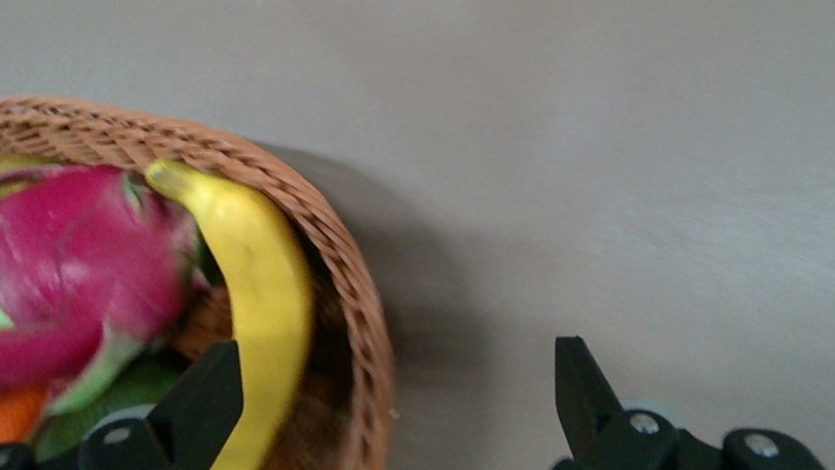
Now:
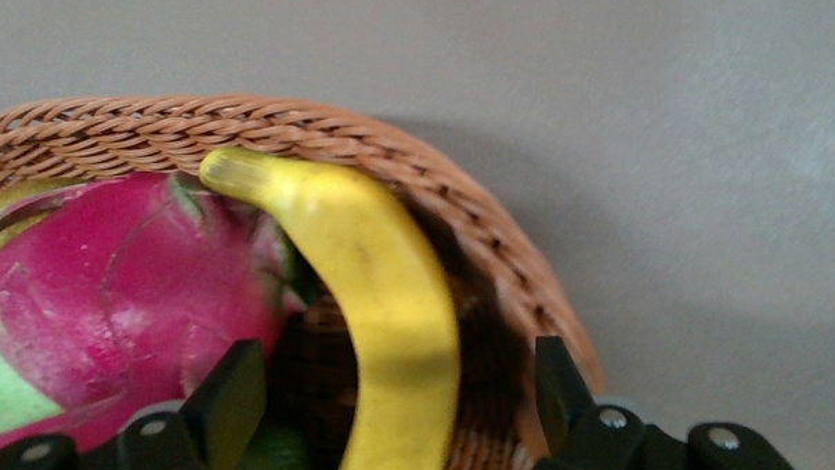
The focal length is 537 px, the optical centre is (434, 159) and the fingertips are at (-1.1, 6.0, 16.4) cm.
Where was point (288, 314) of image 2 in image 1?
[195, 288]
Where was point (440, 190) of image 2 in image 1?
[311, 218]
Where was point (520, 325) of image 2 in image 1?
[346, 322]
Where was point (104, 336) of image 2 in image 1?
[54, 281]
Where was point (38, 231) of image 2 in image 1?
[19, 196]
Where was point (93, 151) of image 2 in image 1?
[71, 140]
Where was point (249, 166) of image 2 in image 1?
[182, 177]
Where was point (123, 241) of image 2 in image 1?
[80, 215]
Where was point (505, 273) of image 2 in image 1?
[343, 283]
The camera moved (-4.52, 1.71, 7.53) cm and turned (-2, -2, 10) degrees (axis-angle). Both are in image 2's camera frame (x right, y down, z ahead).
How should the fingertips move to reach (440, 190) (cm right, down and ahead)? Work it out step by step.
Match in image 1: (311, 218)
Lens distortion: small
Corrected for the turn = (311, 218) rotated by (2, 2, -10) degrees = (341, 217)
Shift in x = 341 - 440 = -99 px
Pixels from centre = 341 - 434 = -93 px
Depth = (focal length × move right - pixels from centre × move ahead) / shift = (537 × (-4.52) - (-93) × 7.53) / (-99) = (-2427.24 - (-700.29)) / (-99) = -1726.95 / (-99) = 17.4 cm
Right of the camera = (x - centre x) × depth / focal length = (440 - 434) × 17.4 / 537 = 0.2 cm
Down from the camera = (y - centre y) × depth / focal length = (190 - 159) × 17.4 / 537 = 1.0 cm
Offset = (right, down, depth) - fingertips = (0.2, 1.0, 17.4) - (-1.1, 6.0, 16.4) = (1.3, -5.0, 1.0) cm
If I closed now, would that point be between the fingertips? no
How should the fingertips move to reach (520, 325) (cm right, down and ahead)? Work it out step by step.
Match in image 1: (346, 322)
Lens distortion: small
Corrected for the turn = (346, 322) rotated by (2, 2, -10) degrees = (393, 312)
Shift in x = 393 - 520 = -127 px
Pixels from centre = 393 - 434 = -41 px
Depth = (focal length × move right - pixels from centre × move ahead) / shift = (537 × (-4.52) - (-41) × 7.53) / (-127) = (-2427.24 - (-308.73)) / (-127) = -2118.51 / (-127) = 16.7 cm
Right of the camera = (x - centre x) × depth / focal length = (520 - 434) × 16.7 / 537 = 2.7 cm
Down from the camera = (y - centre y) × depth / focal length = (325 - 159) × 16.7 / 537 = 5.2 cm
Offset = (right, down, depth) - fingertips = (2.7, 5.2, 16.7) - (-1.1, 6.0, 16.4) = (3.8, -0.8, 0.3) cm
If I closed now, would that point be between the fingertips? maybe
